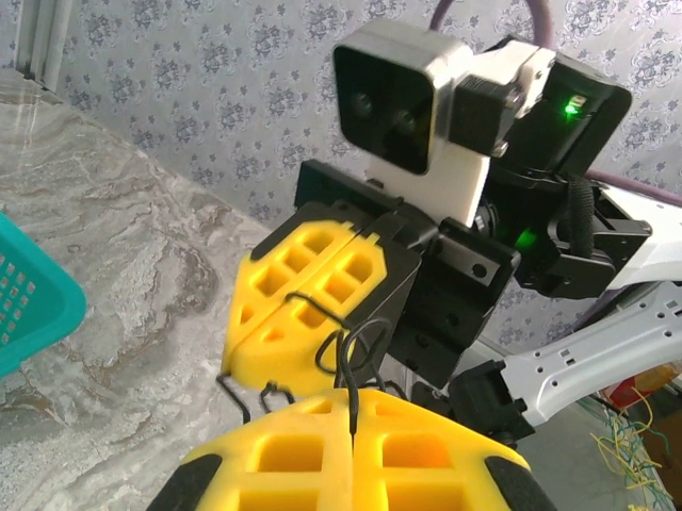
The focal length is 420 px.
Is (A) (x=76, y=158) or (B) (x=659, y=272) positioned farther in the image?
(A) (x=76, y=158)

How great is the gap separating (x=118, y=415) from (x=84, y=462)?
0.142 feet

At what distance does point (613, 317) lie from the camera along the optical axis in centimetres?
41.4

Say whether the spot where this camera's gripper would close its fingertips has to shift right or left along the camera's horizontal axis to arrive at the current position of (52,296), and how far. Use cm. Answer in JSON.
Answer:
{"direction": "left", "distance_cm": 20.9}

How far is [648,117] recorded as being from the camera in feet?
1.820

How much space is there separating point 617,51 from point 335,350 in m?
0.600

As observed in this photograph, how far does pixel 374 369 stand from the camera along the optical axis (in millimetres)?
159

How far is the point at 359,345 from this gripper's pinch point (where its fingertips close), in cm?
4.7

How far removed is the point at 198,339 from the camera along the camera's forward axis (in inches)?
17.83

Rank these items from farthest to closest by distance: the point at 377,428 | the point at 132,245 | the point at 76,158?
the point at 76,158, the point at 132,245, the point at 377,428

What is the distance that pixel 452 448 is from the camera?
6.6 cm

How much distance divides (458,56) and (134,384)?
0.385 meters

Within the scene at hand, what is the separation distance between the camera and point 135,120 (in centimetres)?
69.6

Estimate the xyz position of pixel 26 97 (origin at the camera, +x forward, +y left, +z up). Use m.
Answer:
(0.576, 0.446, 0.221)

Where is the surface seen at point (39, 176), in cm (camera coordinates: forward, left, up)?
(49.1, 36.4, 9.5)

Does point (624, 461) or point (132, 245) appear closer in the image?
point (132, 245)

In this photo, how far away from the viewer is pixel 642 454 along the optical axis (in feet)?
2.153

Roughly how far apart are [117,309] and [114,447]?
0.142m

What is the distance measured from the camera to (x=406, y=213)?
166mm

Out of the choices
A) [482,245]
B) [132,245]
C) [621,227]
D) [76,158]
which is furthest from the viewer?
[76,158]

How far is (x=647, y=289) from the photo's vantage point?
41.1 cm

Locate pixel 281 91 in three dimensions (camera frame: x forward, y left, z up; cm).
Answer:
(63.7, 9.8, 25.3)

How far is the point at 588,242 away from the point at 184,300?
41.1cm

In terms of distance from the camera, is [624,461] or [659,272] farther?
[624,461]

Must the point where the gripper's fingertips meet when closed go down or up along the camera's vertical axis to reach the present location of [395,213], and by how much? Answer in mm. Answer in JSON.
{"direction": "up", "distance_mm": 52}

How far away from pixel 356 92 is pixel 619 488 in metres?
0.731

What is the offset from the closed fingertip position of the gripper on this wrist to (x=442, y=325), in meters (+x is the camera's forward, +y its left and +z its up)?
(0.082, -0.039, 0.006)
